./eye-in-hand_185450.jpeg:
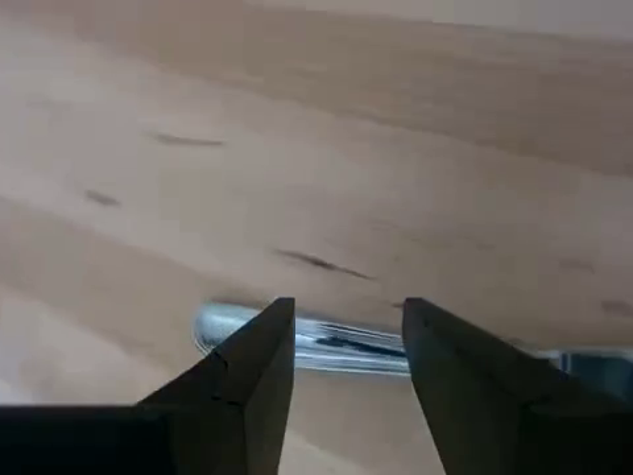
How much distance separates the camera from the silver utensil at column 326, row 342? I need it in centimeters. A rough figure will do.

Roughly 14 cm from the viewpoint.

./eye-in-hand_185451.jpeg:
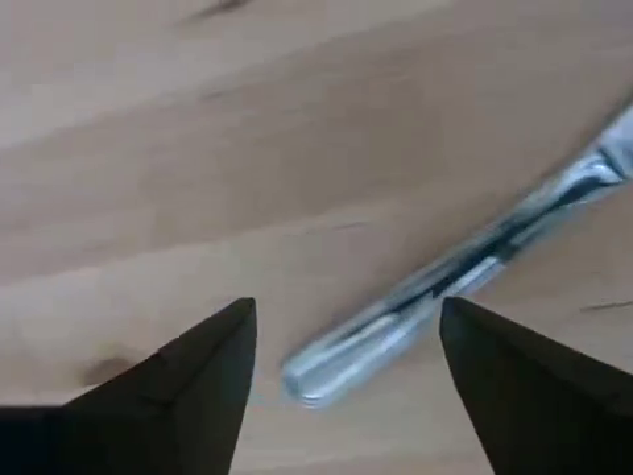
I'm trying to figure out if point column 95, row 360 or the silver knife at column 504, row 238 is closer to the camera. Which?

That would be the silver knife at column 504, row 238.

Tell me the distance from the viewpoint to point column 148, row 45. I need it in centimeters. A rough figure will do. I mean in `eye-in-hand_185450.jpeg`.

Close to 16 cm.

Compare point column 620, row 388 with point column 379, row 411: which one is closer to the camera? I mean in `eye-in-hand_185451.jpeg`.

Point column 620, row 388 sits closer.

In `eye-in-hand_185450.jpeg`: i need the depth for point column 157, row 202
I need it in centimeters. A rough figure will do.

It's 16 cm away.

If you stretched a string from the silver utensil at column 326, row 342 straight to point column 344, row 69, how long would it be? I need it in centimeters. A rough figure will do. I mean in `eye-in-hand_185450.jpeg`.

They're about 8 cm apart.

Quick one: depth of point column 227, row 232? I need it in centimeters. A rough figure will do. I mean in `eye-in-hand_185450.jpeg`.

15 cm or so.

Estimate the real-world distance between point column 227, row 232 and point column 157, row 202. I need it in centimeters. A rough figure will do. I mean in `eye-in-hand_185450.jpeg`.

My estimate is 3 cm.

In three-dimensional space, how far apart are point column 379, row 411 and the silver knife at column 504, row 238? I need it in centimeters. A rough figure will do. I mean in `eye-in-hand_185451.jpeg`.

Best guess: 7 cm.

